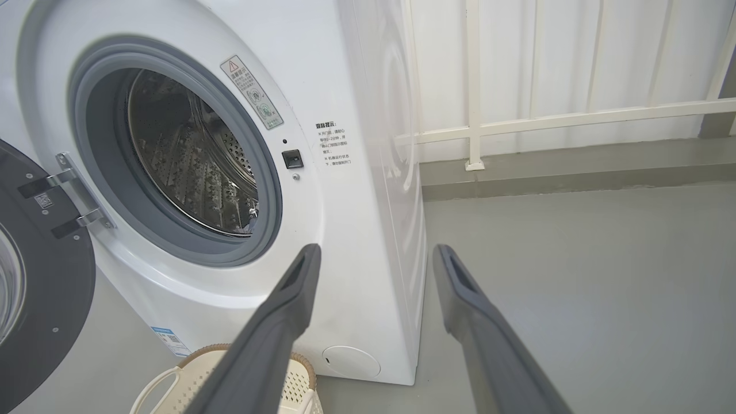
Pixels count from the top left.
Operator: What is the range offset of the point at column 485, row 17 behind the point at column 238, row 129?
Robot: approximately 57.1 cm
Operator: What's the front-to-back distance from the point at column 390, row 151 to the point at column 132, row 146, relative to the camera?
Robot: approximately 7.7 cm
Operator: Where along the depth axis is the point at column 452, row 202, counting from the camera?
Robot: approximately 109.4 cm
Operator: Out of the point at column 243, row 221 and the point at column 521, row 106, which one is the farther away?
Robot: the point at column 521, row 106
